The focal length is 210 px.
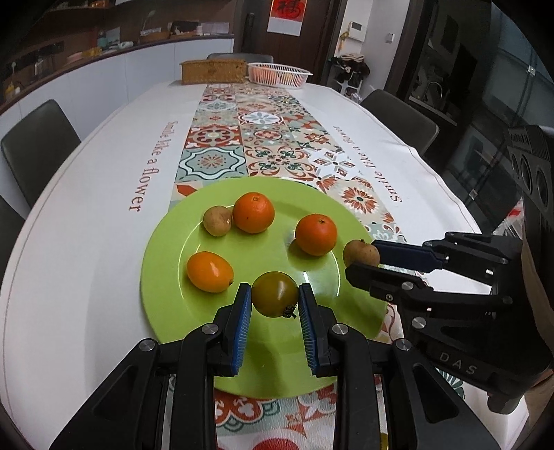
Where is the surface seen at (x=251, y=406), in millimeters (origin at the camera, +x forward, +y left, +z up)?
(117, 17, -124)

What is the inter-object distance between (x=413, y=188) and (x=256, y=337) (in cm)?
37.9

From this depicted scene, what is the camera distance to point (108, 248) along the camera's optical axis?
0.176 m

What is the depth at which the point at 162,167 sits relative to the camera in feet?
0.880

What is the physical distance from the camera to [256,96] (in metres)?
0.540

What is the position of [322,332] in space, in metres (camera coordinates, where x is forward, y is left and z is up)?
(0.077, -0.019, -0.039)

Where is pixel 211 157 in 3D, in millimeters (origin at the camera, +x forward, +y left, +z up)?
(295, 94, 116)

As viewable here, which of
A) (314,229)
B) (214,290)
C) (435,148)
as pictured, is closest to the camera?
(214,290)

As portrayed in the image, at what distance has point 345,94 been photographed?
162.0 centimetres

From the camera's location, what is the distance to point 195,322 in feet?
0.465

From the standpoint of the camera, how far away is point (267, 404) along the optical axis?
119mm

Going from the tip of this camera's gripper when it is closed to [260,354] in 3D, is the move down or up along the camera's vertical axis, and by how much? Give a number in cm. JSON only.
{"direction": "down", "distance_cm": 5.1}

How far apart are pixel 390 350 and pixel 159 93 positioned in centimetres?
85.0

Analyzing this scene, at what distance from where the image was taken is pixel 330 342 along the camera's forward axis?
0.244 ft

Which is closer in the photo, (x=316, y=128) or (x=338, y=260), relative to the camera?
(x=338, y=260)

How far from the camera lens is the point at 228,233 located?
0.204m

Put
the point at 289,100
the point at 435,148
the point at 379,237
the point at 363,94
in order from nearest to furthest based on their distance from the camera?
the point at 379,237
the point at 289,100
the point at 363,94
the point at 435,148

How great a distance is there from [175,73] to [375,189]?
1.748 metres

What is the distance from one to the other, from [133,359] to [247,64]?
94.6 centimetres

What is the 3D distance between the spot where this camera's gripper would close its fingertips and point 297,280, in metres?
0.058

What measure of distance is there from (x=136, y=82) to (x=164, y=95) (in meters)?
1.214

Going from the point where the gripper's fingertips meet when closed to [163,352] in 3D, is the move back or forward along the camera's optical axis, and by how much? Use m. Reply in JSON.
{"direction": "back", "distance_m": 0.065}

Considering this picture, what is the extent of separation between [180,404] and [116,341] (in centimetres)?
14.1

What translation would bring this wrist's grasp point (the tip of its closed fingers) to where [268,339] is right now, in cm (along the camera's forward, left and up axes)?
(1.8, 0.5, -4.4)

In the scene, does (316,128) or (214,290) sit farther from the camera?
(316,128)

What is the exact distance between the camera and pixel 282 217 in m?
0.226

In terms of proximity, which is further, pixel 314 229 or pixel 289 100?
pixel 289 100
